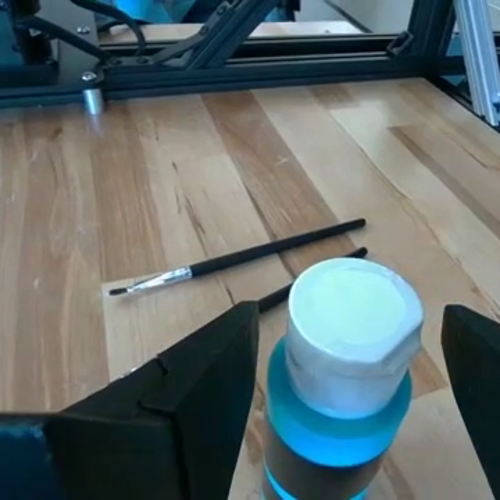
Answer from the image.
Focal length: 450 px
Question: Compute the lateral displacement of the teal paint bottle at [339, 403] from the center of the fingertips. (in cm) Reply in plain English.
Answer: Measured sideways from the fingers, the position of the teal paint bottle at [339, 403] is 0.5cm to the left.

